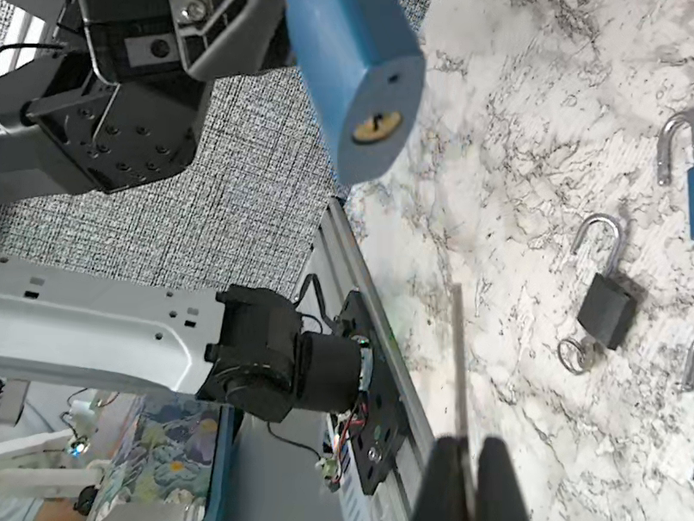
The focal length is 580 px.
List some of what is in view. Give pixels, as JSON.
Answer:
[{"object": "key", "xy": [457, 362]}]

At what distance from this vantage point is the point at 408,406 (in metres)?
0.508

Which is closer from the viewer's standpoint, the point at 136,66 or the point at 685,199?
the point at 136,66

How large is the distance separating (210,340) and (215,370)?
2.3 cm

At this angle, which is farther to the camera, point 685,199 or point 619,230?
point 619,230

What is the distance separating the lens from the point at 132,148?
32.6 cm

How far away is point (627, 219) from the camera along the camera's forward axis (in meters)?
0.310

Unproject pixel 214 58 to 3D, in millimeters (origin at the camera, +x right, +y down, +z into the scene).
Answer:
(-39, -59, 182)

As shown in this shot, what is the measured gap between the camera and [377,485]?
0.511 metres

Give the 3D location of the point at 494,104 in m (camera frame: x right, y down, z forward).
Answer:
(0.128, -0.127, 0.480)

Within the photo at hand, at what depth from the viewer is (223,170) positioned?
81.7 cm

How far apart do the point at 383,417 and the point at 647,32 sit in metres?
0.357

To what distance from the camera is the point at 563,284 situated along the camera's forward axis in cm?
35.2

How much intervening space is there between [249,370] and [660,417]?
1.087 feet

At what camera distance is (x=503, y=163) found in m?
0.445

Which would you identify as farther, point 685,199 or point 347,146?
point 685,199

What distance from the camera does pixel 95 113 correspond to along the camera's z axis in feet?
1.046

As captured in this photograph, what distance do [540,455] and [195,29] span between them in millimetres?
285
